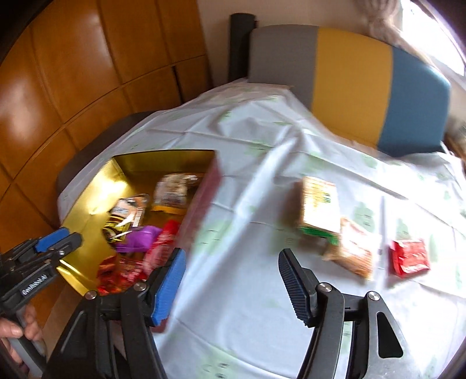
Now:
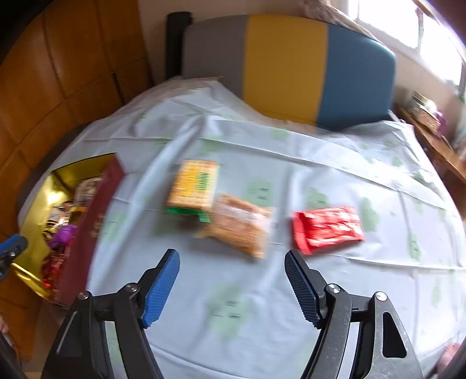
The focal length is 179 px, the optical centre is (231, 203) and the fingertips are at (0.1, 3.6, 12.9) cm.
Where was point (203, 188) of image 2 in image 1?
[330, 209]
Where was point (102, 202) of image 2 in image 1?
[202, 206]
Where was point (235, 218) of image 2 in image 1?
[356, 243]
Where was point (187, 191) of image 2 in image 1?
[317, 210]
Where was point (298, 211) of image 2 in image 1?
[393, 239]
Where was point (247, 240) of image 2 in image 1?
[365, 264]
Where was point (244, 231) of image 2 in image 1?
[364, 256]
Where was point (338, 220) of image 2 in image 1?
[418, 250]
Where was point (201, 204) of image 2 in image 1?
[330, 226]
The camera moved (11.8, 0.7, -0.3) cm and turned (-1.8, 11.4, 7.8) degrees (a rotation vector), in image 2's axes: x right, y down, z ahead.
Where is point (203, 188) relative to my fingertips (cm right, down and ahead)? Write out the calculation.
Same point in image 1: (330, 209)
Lens distortion: too large to triangulate
Depth ≈ 22.6 cm
Right of the camera = (x - centre x) · depth / focal length = (203 - 231) · 22.6 / 179 = -3.5 cm
Down from the camera = (y - centre y) · depth / focal length = (188 - 203) · 22.6 / 179 = -1.9 cm
From the fingertips = (right, down, depth) - fingertips = (-3.5, -1.9, 22.6) - (0.1, 3.6, 12.9) = (-3.6, -5.5, 9.7) cm
Would closing now pinch that exact spot? no
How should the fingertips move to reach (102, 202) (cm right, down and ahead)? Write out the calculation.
Same point in image 1: (202, 206)
Lens distortion: too large to triangulate
Depth ≈ 22.6 cm
Right of the camera ≈ -20.2 cm
Down from the camera ≈ -0.2 cm
From the fingertips = (right, down, depth) - fingertips = (-20.2, -0.2, 22.6) - (0.1, 3.6, 12.9) = (-20.3, -3.8, 9.7) cm
Would closing now pinch that exact spot? no
